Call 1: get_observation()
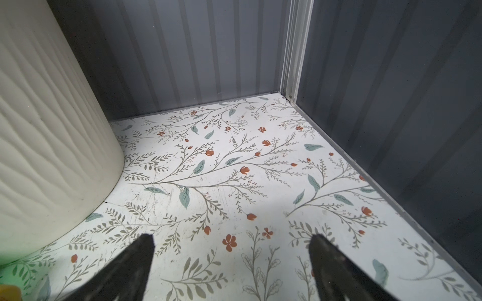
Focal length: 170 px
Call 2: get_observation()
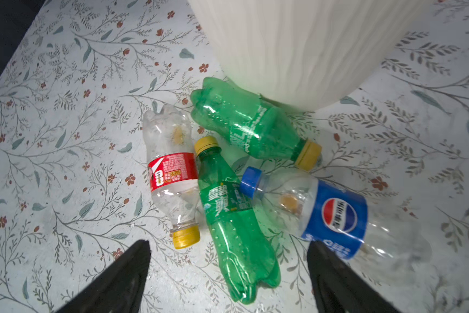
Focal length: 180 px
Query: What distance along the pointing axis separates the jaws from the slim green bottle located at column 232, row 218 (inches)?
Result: Looking down the gripper's axis, the fingertips are behind the slim green bottle located at column 232, row 218 by 2.4 inches.
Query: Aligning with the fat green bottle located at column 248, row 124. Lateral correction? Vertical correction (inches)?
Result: To center the fat green bottle located at column 248, row 124 on the tool axis, the gripper moves 0.9 inches to the right and 0.8 inches up.
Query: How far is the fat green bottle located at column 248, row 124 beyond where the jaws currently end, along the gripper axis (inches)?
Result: Looking down the gripper's axis, the fingertips are behind the fat green bottle located at column 248, row 124 by 4.7 inches.
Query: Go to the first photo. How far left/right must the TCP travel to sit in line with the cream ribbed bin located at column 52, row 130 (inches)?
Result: The lateral move that lines the hand up with the cream ribbed bin located at column 52, row 130 is 7.2 inches to the left.
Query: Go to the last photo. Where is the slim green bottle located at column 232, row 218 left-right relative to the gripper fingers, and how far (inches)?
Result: To be in line with the slim green bottle located at column 232, row 218, the fingertips should slide 0.2 inches to the right.
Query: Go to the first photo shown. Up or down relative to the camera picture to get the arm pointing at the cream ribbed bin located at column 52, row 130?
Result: Going by the hand-eye camera, the hand must shift toward the cream ribbed bin located at column 52, row 130 up.
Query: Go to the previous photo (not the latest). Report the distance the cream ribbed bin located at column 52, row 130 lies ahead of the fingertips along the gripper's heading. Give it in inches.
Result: The fingertips would draw level with the cream ribbed bin located at column 52, row 130 after a forward move of 4.1 inches.
